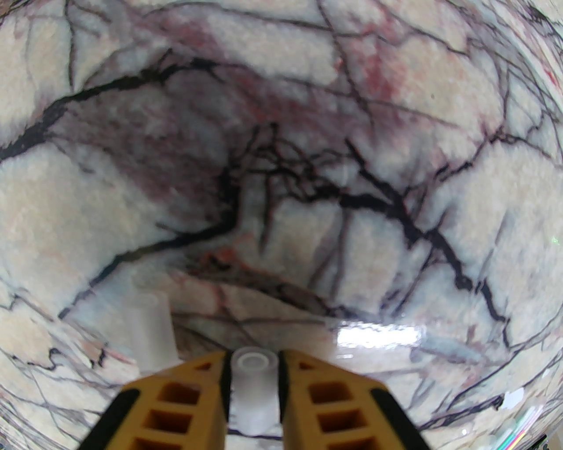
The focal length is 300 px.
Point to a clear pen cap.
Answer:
(254, 389)

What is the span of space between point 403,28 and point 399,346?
11.0 cm

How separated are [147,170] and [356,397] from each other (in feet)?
0.276

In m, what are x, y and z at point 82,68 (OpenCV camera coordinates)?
(-0.058, -0.050, 0.075)

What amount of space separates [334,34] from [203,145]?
0.051 metres

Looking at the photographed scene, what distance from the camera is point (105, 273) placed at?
90mm

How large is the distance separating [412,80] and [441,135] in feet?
0.063

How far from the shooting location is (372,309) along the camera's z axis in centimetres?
8.8

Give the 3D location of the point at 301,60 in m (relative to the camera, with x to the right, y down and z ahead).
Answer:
(0.013, -0.043, 0.073)

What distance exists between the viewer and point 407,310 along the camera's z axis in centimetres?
8.7

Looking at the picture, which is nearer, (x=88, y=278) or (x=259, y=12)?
(x=259, y=12)

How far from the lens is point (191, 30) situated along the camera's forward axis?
0.072 meters

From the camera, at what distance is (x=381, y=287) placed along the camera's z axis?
8.6cm

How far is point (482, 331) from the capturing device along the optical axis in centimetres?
8.9

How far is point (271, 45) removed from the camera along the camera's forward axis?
7.2cm

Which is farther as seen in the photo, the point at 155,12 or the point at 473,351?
the point at 473,351

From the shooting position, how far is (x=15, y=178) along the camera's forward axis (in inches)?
3.33
